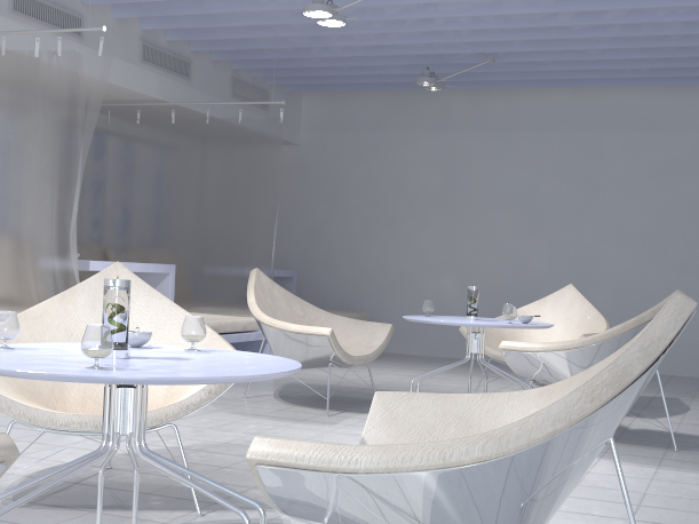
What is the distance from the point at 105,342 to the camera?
212 cm

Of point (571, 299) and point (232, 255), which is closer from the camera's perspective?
point (571, 299)

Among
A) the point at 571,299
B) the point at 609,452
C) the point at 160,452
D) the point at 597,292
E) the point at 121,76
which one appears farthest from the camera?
the point at 597,292

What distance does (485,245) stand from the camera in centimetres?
947

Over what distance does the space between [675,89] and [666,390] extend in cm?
288

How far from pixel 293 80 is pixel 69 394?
6.34 meters

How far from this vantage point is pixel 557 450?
1706 millimetres

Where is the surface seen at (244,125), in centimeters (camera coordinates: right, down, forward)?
(-78, -101, 754)

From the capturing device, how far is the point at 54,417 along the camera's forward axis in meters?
2.97

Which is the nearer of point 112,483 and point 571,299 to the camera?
point 112,483

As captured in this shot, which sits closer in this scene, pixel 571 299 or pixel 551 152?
pixel 571 299

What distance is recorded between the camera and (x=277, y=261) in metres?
10.3

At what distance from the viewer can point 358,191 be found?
32.7 feet

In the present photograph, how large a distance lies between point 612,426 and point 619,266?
292 inches

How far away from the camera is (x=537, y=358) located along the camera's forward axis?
15.6 feet

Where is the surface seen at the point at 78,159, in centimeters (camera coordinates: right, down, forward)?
(-145, -54, 546)

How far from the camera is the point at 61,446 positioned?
161 inches

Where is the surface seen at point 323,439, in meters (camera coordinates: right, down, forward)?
(-0.12, 0.80, 4.56)

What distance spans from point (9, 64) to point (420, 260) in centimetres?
496

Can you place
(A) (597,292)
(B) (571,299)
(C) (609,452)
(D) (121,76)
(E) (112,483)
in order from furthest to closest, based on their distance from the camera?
(A) (597,292)
(D) (121,76)
(B) (571,299)
(C) (609,452)
(E) (112,483)

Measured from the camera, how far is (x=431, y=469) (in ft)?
5.39

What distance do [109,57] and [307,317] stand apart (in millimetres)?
1836

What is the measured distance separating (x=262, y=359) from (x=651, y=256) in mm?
7016
